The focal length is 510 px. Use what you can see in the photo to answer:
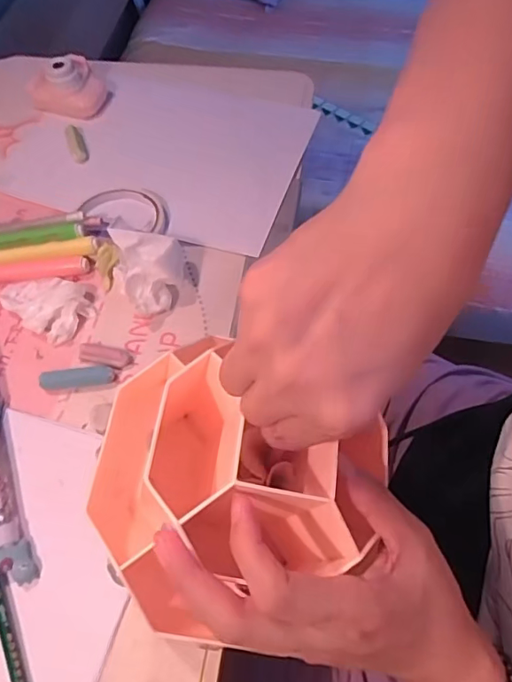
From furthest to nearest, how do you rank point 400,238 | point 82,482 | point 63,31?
1. point 63,31
2. point 82,482
3. point 400,238

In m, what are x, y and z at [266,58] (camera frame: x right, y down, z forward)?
(0.023, -0.651, 1.142)

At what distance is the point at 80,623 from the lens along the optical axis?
1.045ft

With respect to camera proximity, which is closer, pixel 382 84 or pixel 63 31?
pixel 382 84

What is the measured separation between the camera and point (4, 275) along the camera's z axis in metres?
0.437

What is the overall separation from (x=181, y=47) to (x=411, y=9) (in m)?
0.588

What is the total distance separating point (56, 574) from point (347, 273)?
288mm

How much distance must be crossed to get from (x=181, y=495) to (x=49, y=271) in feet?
0.785

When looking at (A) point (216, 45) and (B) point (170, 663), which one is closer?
(B) point (170, 663)

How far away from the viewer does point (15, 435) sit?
376 millimetres

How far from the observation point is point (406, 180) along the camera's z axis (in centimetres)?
17.0

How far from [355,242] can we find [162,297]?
0.269 meters

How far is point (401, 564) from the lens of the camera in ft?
0.783

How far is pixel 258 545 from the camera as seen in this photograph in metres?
0.215

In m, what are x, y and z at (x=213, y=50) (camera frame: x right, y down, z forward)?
(-0.102, -0.685, 1.165)

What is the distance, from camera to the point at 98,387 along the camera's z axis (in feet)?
1.286

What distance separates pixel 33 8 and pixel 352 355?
4.982 ft

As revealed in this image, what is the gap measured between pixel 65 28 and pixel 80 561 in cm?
144.8

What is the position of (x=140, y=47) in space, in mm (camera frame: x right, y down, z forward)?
(-271, -687, 1148)

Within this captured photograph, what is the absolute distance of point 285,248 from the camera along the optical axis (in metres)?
0.181

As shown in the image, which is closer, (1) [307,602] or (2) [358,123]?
(1) [307,602]

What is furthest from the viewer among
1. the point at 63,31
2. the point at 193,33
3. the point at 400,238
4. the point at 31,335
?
the point at 63,31

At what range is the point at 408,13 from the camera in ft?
4.031
